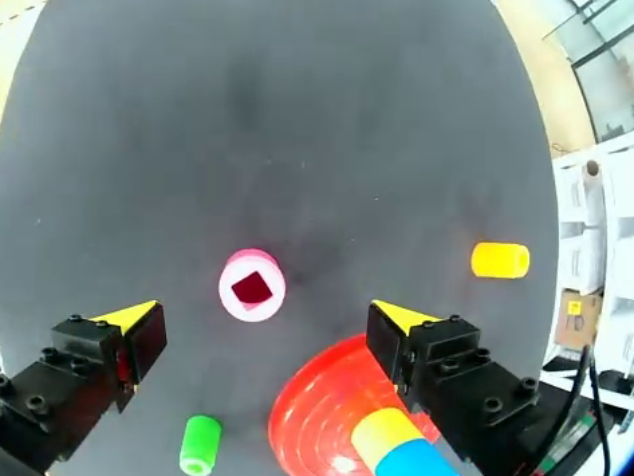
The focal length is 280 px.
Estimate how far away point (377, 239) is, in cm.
20.3
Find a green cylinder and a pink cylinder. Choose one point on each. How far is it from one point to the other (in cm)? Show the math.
Green cylinder: at (201, 440), depth ≈ 14.7 cm
Pink cylinder: at (252, 286), depth ≈ 14.2 cm
Gap in the image plane ≈ 13.3 cm
Depth gap = 14.7 − 14.2 = 0.5 cm
Distance = √(gap in the image plane² + depth gap²) = √(13.3² + 0.5²) = 13.3 cm
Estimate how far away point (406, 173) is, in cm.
21.1
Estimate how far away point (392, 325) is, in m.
0.081
